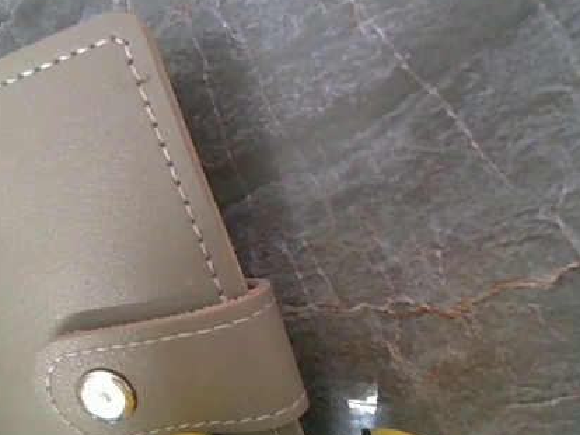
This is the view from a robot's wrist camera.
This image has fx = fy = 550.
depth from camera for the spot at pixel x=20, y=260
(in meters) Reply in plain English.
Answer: Estimated at 0.088 m.
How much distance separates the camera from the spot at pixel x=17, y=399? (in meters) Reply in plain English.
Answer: 0.096 m, roughly.
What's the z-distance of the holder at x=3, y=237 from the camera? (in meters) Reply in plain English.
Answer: About 0.087 m.
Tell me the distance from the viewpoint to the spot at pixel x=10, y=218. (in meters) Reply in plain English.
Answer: Estimated at 0.086 m.
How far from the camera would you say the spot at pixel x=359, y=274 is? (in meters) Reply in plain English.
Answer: It's about 0.091 m away.
